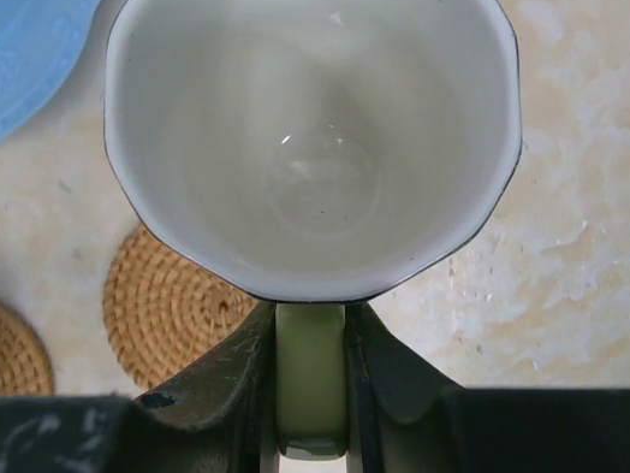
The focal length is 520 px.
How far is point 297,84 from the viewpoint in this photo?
0.13m

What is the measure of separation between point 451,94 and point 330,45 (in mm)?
33

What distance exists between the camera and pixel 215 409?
0.07 metres

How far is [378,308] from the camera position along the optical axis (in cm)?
24.8

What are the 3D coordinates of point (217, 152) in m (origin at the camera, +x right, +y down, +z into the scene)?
(-0.023, -0.020, 0.121)

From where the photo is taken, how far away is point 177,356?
0.811 ft

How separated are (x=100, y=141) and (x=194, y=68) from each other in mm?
142

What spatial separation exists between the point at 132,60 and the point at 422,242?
0.06 meters

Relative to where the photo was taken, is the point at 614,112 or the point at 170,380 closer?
the point at 170,380

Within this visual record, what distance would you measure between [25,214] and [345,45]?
0.603 feet

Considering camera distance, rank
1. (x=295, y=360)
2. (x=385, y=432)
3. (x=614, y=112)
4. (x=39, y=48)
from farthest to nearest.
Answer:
(x=614, y=112) → (x=39, y=48) → (x=295, y=360) → (x=385, y=432)

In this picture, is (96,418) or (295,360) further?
(295,360)

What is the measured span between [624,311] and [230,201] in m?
0.22

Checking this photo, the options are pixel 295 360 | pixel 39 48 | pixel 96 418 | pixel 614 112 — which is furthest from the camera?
pixel 614 112

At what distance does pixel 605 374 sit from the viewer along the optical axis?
25.5 cm

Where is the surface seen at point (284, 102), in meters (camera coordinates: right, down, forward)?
(-0.008, -0.035, 0.135)

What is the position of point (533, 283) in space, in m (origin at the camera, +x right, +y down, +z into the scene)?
(0.106, 0.023, 0.248)

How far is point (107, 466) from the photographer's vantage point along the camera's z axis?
0.04 meters

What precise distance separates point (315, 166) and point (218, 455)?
9.3 centimetres

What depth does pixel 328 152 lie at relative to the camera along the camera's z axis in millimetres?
145

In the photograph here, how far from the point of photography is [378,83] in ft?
0.41

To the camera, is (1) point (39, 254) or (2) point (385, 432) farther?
(1) point (39, 254)

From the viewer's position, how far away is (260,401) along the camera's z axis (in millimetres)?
98
